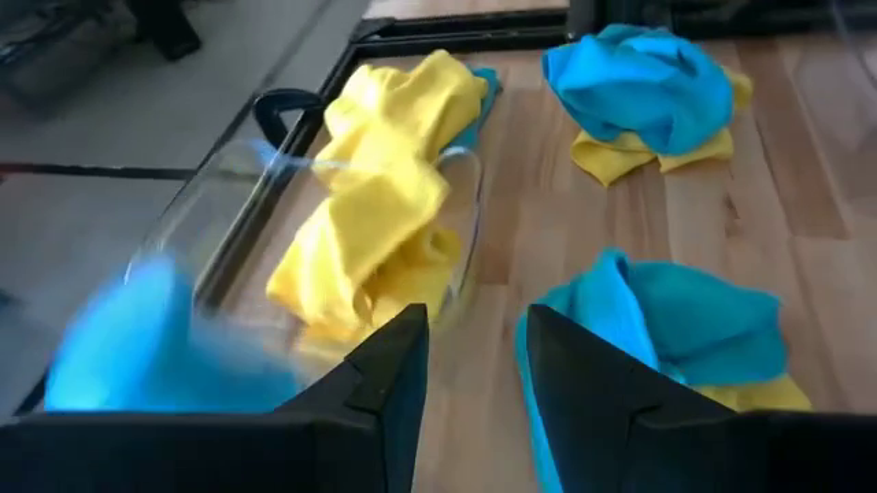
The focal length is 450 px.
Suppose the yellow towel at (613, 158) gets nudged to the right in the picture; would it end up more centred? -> no
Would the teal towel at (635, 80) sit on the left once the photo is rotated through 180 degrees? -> yes
